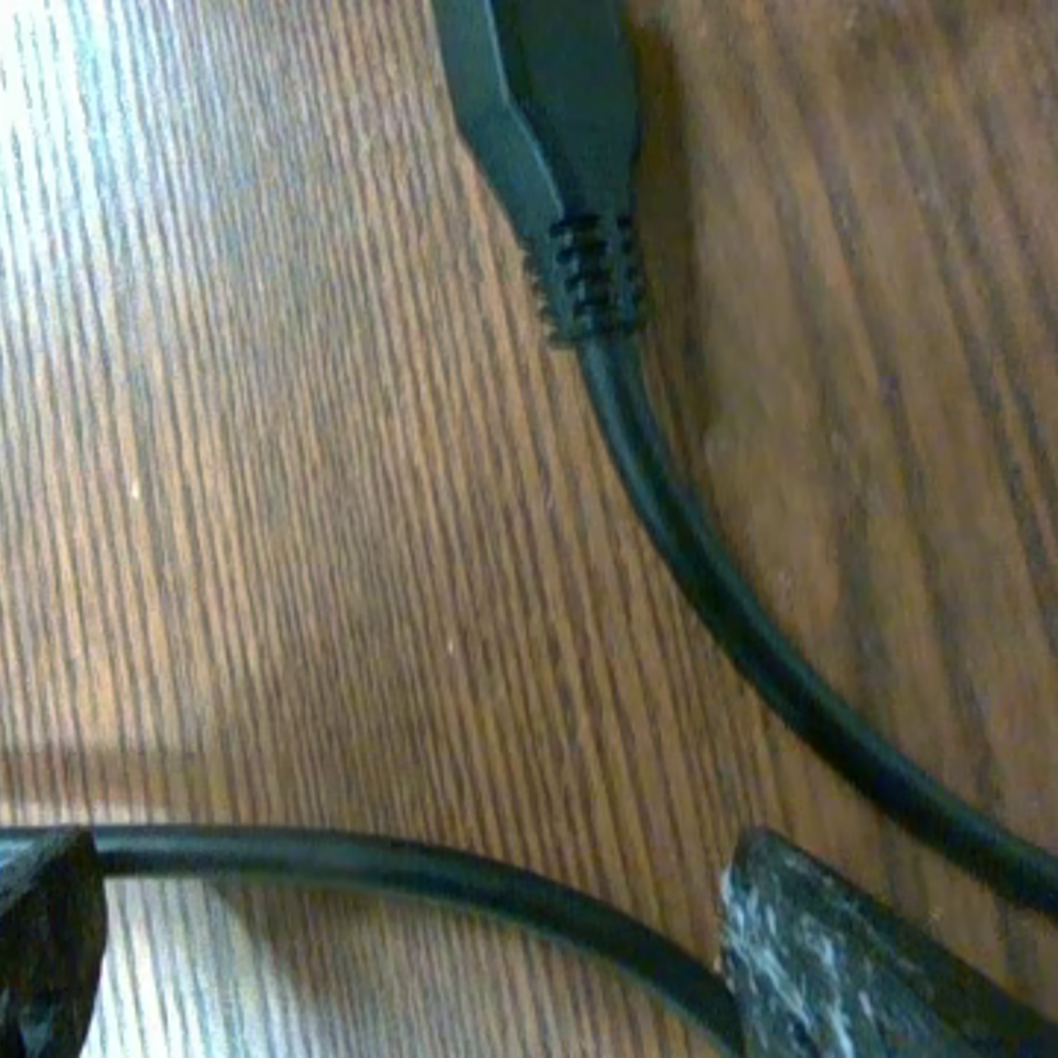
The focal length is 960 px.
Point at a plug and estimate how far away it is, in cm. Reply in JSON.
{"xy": [539, 57], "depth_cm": 10.3}
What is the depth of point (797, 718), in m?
0.101
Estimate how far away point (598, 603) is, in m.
0.108
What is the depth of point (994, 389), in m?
0.104
